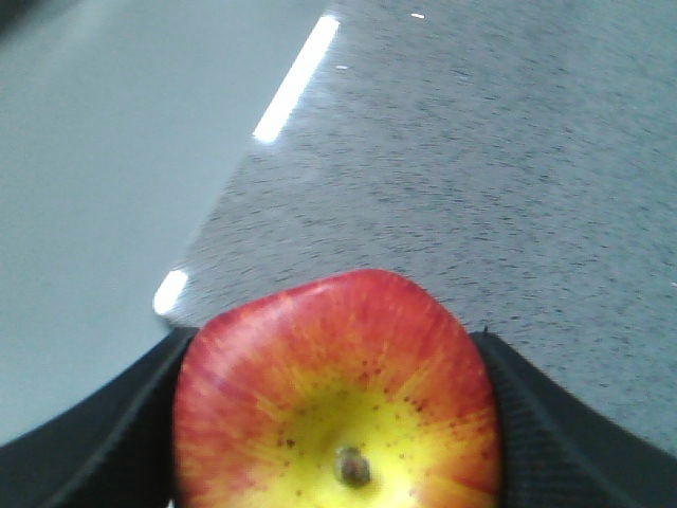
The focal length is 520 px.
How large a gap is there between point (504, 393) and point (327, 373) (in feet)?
0.104

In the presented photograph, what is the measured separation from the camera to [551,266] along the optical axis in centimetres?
33.2

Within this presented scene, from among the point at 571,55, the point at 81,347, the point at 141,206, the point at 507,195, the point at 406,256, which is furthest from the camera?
the point at 141,206

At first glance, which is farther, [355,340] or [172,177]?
[172,177]

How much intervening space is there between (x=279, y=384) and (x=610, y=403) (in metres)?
0.260

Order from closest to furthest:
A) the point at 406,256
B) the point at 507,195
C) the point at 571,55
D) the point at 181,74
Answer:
1. the point at 406,256
2. the point at 507,195
3. the point at 571,55
4. the point at 181,74

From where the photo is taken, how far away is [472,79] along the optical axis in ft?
1.408

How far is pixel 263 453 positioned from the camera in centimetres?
8.7

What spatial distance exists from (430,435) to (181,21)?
1.846m

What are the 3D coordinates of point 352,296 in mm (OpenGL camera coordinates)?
(3, -11, -98)

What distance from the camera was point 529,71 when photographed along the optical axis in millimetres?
438

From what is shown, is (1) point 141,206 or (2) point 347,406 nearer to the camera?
(2) point 347,406

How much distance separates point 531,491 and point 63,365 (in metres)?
1.241

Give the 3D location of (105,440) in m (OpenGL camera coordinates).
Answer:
(-0.032, -0.028, -0.073)

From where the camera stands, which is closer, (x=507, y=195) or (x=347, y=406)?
(x=347, y=406)

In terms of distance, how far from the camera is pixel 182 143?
4.687ft

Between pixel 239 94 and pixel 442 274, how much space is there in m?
1.388

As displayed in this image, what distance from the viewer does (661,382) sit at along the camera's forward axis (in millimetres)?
294

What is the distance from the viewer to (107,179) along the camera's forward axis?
1389 mm

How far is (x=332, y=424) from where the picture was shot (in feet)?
0.301

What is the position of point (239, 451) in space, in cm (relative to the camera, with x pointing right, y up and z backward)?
(-1.6, -3.6, -8.7)

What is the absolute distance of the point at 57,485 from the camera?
0.066 meters
